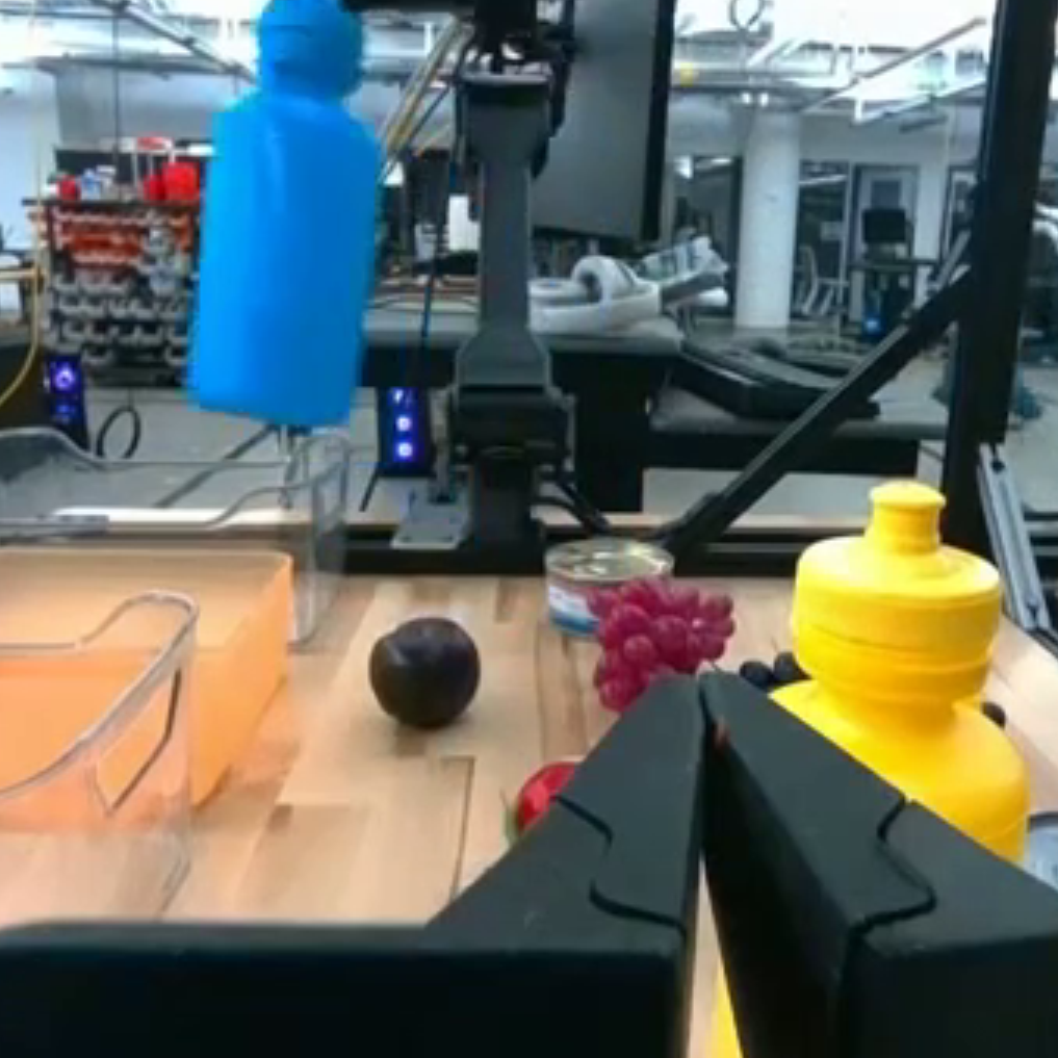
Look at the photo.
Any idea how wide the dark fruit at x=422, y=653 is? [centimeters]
Roughly 5.6 cm.

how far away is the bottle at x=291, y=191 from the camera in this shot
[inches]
The bottle at x=291, y=191 sits about 16.4 in away.

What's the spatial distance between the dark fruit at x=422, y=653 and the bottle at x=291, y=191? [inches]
Estimated: 9.2 in.

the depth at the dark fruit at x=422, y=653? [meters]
Looks like 0.523 m.

